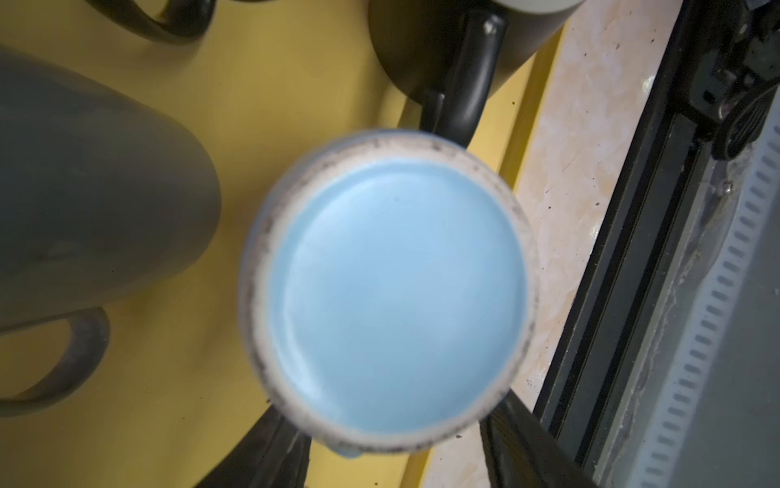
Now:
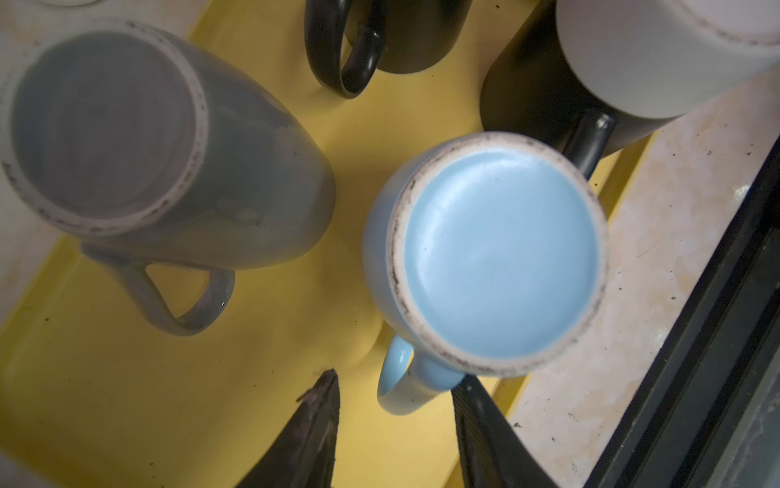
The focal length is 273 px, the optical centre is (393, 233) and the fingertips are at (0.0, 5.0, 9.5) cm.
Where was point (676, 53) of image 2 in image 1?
out of view
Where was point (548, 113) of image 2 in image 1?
[432, 27]
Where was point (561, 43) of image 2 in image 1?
out of view
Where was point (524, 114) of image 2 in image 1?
[408, 27]
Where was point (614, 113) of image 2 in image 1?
[503, 12]
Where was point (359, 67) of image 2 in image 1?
[194, 1]
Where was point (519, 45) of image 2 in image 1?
out of view
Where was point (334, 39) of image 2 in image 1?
out of view
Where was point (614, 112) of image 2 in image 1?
[502, 11]
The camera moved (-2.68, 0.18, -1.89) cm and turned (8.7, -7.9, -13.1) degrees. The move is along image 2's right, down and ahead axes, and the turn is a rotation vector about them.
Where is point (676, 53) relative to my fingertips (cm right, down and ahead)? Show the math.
Match in image 1: out of view, so can't triangulate
Depth ≈ 8.2 cm
Right of the camera ≈ 8.5 cm
Down from the camera ≈ -5.1 cm
From the fingertips = (right, down, depth) - fingertips = (8.5, -5.1, 8.2) - (0.0, 5.0, 9.5) = (8.5, -10.1, -1.3) cm
Would the fingertips close on that exact spot? no
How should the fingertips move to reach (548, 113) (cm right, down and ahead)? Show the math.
Match in image 1: (432, 27)
Lens distortion: small
With the camera's turn undone = (432, 27) rotated by (-8.7, 7.9, 13.1) degrees = (505, 96)
Parallax in x = 505 - 548 = -43 px
Pixels from centre = 505 - 393 = 112 px
Depth = (focal length * move right - pixels from centre * move ahead) / parallax = (273 * (-2.68) - 112 * (-1.89)) / (-43) = (-731.64 - (-211.68)) / (-43) = -519.96 / (-43) = 12.1 cm
Right of the camera ≈ 6.9 cm
Down from the camera ≈ -5.0 cm
From the fingertips = (right, down, depth) - fingertips = (6.9, -5.0, 12.1) - (0.0, 5.0, 9.5) = (6.9, -10.0, 2.6) cm
Would the fingertips close on that exact spot? no
